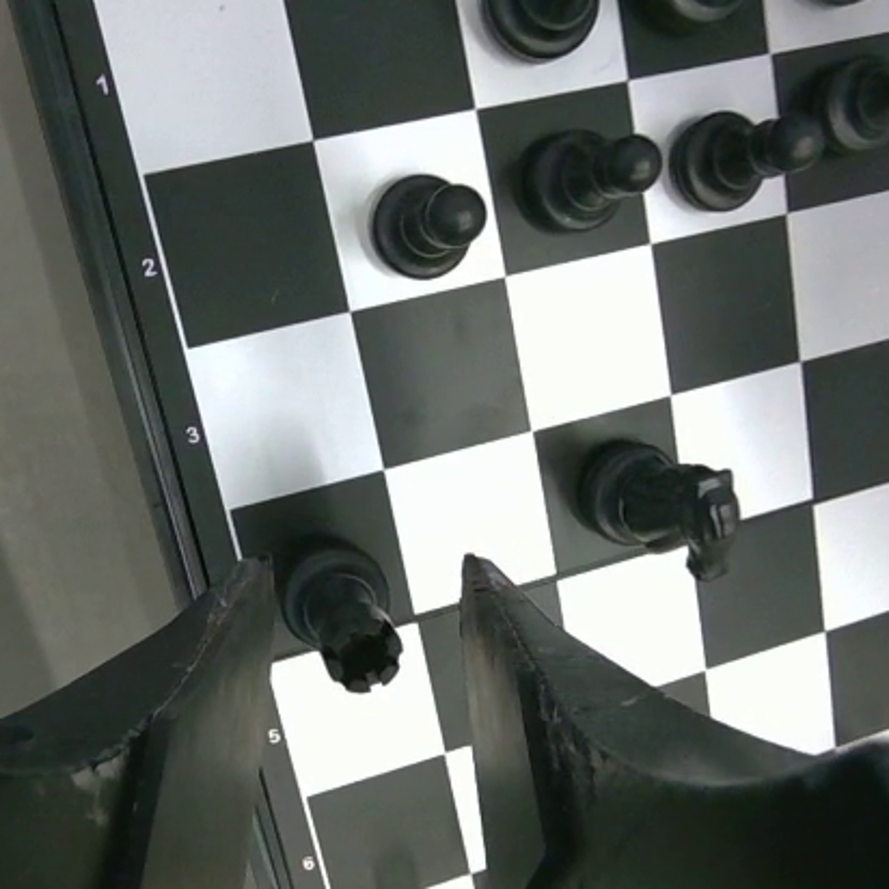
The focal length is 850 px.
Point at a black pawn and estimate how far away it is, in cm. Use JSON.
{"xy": [728, 156], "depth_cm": 17.8}
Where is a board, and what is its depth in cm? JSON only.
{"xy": [829, 339], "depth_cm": 20.4}
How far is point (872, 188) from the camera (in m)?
0.199
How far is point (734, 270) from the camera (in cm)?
19.6
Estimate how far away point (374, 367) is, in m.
0.183
